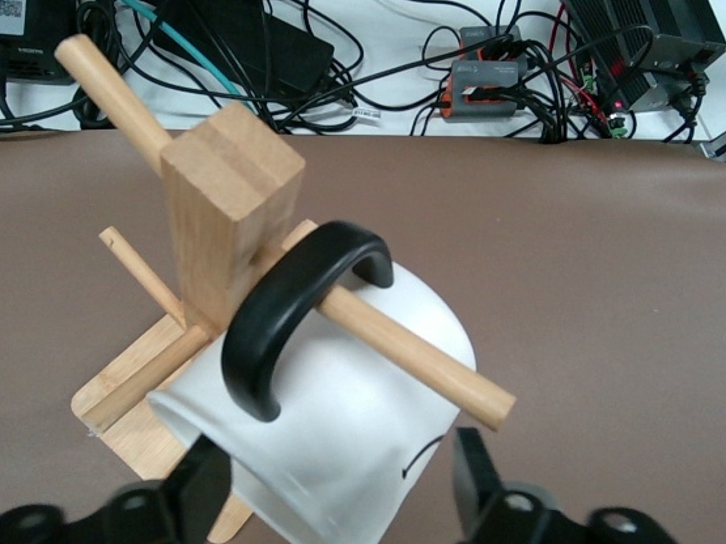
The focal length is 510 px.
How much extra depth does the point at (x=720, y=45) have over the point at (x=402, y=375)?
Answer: 481 millimeters
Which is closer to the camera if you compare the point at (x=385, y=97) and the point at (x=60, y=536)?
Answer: the point at (x=60, y=536)
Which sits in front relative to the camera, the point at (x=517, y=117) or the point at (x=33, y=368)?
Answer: the point at (x=33, y=368)
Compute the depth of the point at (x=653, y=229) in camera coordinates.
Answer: 629 millimeters
